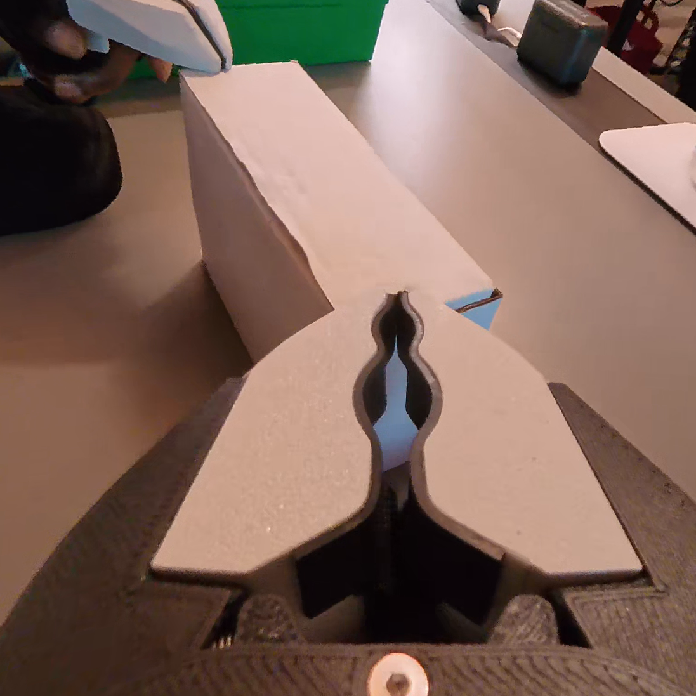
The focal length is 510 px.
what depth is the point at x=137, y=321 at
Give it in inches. roughly 10.4 inches
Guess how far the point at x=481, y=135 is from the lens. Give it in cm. roughly 42.4 centimetres
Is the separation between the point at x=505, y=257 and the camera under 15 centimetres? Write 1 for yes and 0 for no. 0
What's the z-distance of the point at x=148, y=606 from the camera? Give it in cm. roughly 6.4 centimetres
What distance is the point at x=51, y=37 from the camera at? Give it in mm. roughly 227 millimetres
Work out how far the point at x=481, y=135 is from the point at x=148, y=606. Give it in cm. roughly 44.2 centimetres
